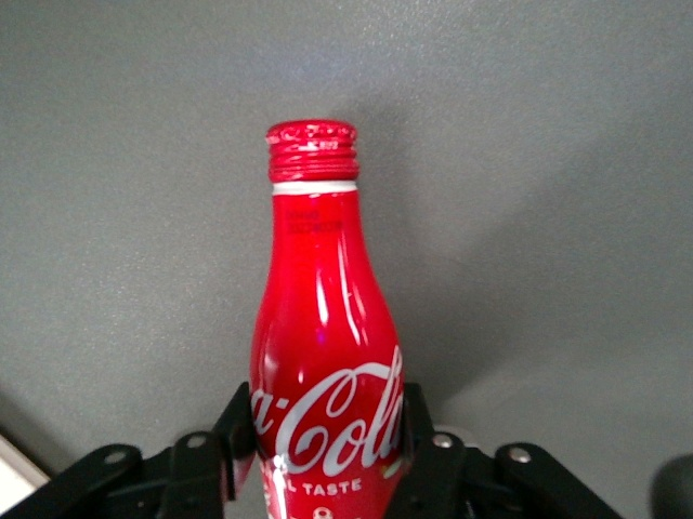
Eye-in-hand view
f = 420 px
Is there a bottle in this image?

yes

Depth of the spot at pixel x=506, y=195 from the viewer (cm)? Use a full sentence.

Measured from the camera, the spot at pixel x=506, y=195 is 15.5 centimetres away.

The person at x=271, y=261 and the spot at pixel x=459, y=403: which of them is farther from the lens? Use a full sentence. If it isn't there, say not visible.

not visible

